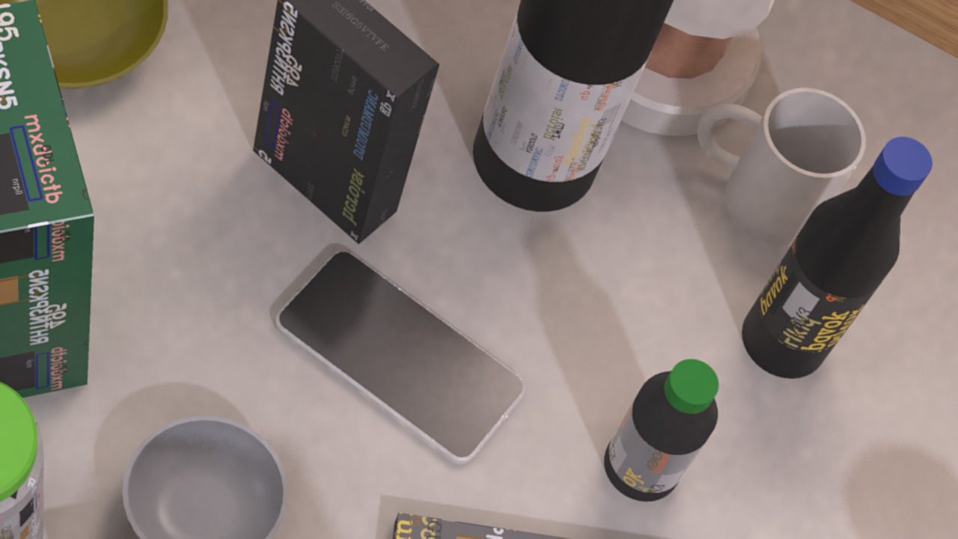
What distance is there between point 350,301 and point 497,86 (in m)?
0.169

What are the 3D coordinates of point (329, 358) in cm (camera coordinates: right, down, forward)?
(-9.5, 5.7, 130.5)

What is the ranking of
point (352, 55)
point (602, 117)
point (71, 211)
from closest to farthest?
point (71, 211) → point (352, 55) → point (602, 117)

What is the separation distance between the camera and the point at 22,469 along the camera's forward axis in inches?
42.84

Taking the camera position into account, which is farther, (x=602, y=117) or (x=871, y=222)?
(x=602, y=117)

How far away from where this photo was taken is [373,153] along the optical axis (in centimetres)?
126.8

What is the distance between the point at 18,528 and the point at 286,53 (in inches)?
13.22

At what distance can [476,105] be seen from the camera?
143.0 cm

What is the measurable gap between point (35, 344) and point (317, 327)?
19.2cm

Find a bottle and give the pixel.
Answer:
(834, 266)

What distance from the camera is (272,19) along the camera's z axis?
1434 mm

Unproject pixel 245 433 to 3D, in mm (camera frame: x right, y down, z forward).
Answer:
(-143, 100, 1248)

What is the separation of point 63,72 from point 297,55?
206 millimetres

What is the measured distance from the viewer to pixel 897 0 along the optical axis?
4.973ft

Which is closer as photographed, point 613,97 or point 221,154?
point 613,97

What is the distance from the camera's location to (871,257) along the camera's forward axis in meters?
1.239

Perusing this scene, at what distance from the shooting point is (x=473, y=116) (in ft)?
4.676

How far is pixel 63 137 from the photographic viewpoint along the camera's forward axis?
1.113m
